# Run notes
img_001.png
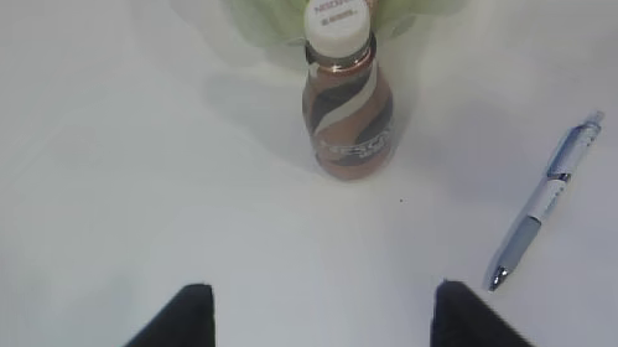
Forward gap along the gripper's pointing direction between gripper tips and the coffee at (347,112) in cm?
23.2 centimeters from the fingertips.
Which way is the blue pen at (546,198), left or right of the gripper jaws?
It's right for the blue pen at (546,198).
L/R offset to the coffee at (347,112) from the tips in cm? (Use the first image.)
Just about 1.7 centimeters right.
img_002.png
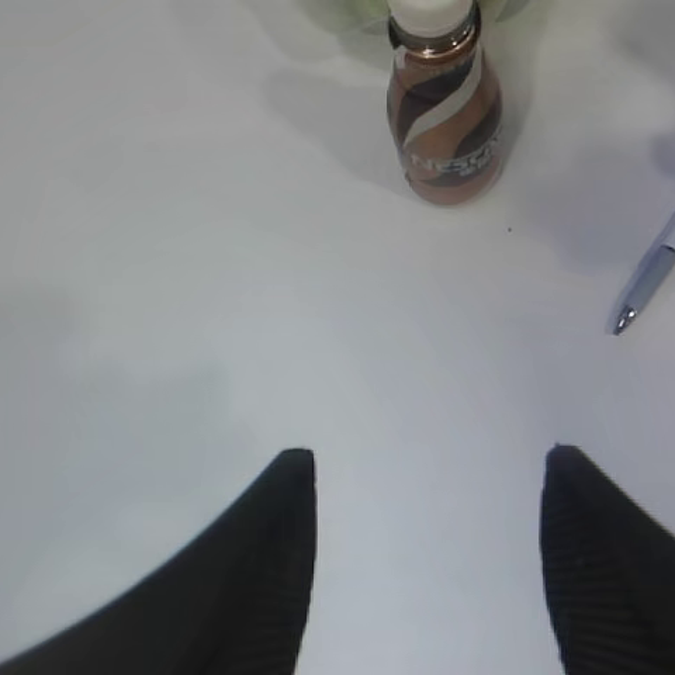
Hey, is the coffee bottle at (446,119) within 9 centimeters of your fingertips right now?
no
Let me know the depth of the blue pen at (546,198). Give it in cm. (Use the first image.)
That's 40.6 centimeters.
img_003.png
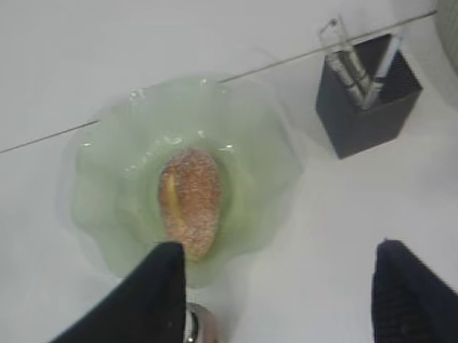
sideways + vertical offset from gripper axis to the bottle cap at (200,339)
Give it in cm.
Adjust 5.4 centimeters left and 20.5 centimeters down.
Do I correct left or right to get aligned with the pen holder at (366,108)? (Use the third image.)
Easy: right.
